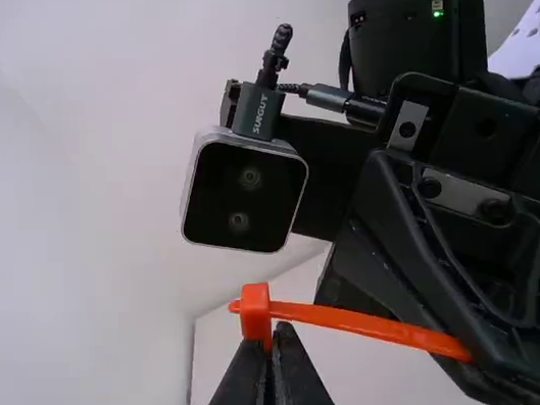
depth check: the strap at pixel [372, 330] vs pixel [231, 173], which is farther Pixel [231, 173].
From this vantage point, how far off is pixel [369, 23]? Around 0.21 meters.
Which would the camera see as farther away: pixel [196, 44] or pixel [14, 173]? Pixel [196, 44].
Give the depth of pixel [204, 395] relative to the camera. Around 0.75 meters.
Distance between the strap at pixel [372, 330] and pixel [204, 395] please Around 0.76 meters.
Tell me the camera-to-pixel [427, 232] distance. Around 0.11 meters.
